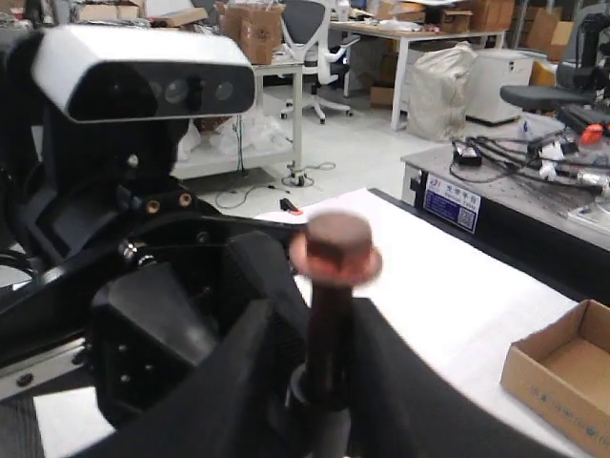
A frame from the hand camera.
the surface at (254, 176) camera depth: 3.1 m
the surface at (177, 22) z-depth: 2.7 m
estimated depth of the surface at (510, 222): 0.8 m
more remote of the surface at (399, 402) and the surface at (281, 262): the surface at (281, 262)
